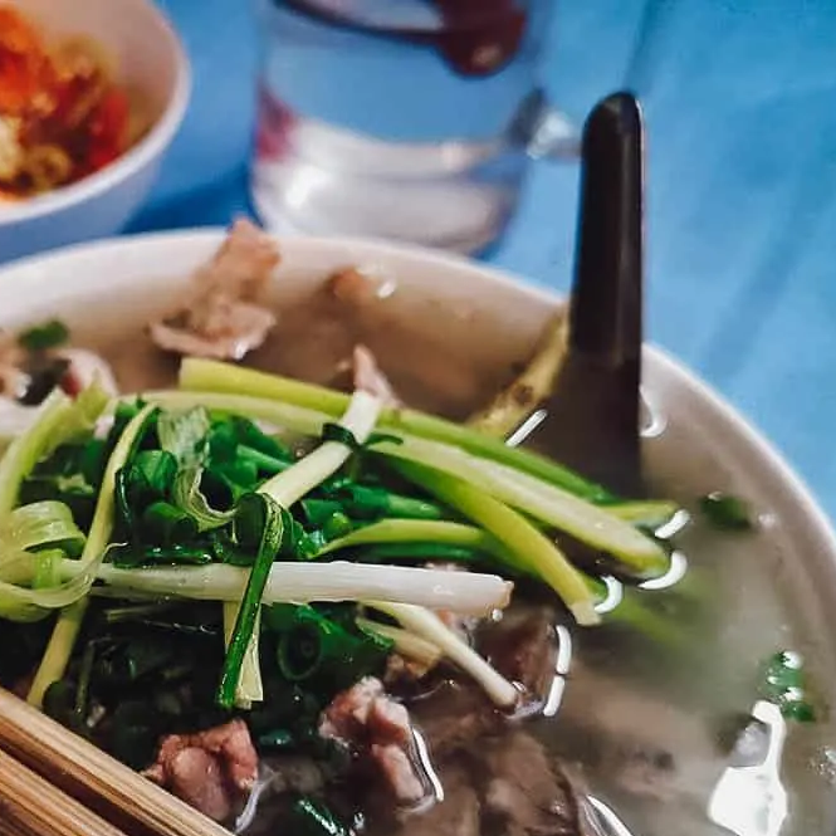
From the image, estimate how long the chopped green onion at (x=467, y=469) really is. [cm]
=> Around 8.2 cm
